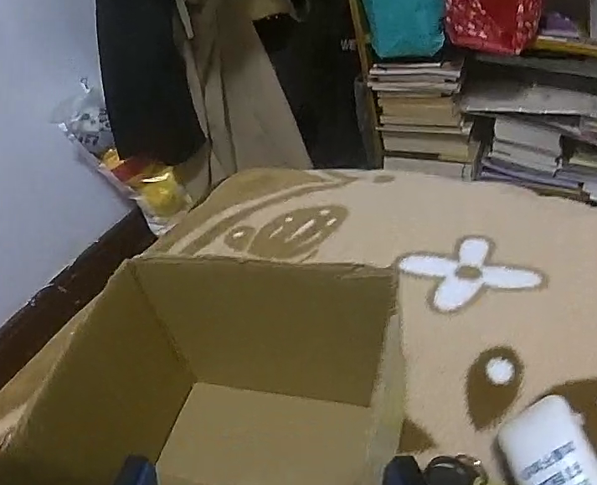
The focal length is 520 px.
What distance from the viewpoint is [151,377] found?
11.09 inches

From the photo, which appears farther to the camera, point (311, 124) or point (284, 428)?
point (311, 124)

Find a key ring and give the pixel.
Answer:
(450, 478)

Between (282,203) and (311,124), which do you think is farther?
(311,124)

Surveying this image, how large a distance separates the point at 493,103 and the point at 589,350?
82.6 cm

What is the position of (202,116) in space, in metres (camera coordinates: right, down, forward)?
(-0.206, -0.280, 1.102)

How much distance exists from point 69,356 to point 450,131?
0.99m

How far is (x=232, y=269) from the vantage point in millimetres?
251

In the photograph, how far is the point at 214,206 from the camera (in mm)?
583

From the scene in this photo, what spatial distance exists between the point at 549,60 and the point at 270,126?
61.5 centimetres

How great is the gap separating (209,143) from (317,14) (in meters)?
0.40

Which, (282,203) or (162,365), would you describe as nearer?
(162,365)

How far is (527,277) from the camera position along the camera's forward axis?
36.2 centimetres

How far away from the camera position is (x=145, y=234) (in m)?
1.38

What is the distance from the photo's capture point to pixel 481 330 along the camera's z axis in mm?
326

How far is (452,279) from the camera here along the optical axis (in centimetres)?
37.5

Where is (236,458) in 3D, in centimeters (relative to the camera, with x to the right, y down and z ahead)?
(-3.5, 12.3, 27.8)

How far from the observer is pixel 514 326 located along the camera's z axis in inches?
12.71
